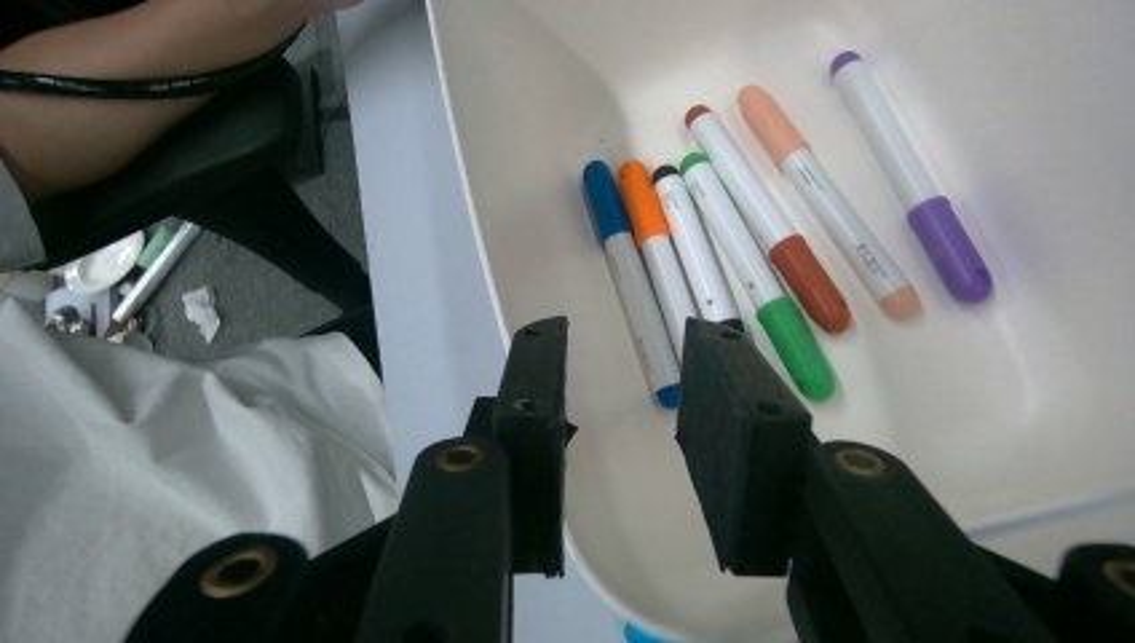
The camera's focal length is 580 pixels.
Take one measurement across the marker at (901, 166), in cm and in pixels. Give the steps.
True span: about 13.1 cm
Opposite edges: (838, 58), (980, 301)
Apparent span = sqrt((980 - 838)^2 + (301 - 58)^2) = 281 px
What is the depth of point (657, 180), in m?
0.293
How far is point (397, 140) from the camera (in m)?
0.377
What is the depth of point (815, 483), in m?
0.069
